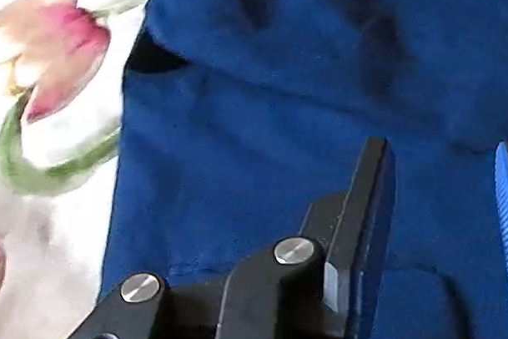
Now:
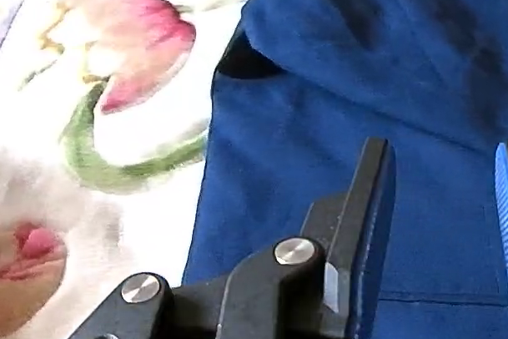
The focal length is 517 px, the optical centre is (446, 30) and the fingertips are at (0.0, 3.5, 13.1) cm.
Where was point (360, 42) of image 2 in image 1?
[255, 24]
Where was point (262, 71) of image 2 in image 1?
[167, 63]
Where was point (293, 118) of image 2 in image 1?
[196, 105]
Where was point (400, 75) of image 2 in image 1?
[297, 53]
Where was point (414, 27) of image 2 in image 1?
[311, 6]
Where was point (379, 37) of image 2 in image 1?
[274, 18]
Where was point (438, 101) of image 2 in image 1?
[335, 74]
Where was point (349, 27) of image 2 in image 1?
[244, 11]
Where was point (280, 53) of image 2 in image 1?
[181, 44]
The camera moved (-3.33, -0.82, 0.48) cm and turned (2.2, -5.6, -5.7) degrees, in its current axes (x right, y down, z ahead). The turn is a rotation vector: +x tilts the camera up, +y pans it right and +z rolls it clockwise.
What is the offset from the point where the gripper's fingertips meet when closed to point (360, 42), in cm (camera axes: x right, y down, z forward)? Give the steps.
Same point in image 1: (255, 24)
Lens distortion: too large to triangulate
Depth by eye ≈ 29.9 cm
Right of the camera = (x - centre x) · depth / focal length = (360 - 446) · 29.9 / 517 = -5.0 cm
Down from the camera = (y - centre y) · depth / focal length = (42 - 30) · 29.9 / 517 = 0.7 cm
Offset = (right, down, depth) - fingertips = (-5.0, 0.7, 29.9) - (0.0, 3.5, 13.1) = (-5.0, -2.8, 16.8) cm
Between the fingers? no
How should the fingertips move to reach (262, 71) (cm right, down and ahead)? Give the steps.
Same point in image 1: (167, 63)
Lens distortion: too large to triangulate
Depth by eye ≈ 28.7 cm
Right of the camera ≈ -10.7 cm
Down from the camera ≈ 2.4 cm
Offset = (right, down, depth) - fingertips = (-10.7, 2.4, 28.7) - (0.0, 3.5, 13.1) = (-10.7, -1.1, 15.6) cm
Between the fingers? no
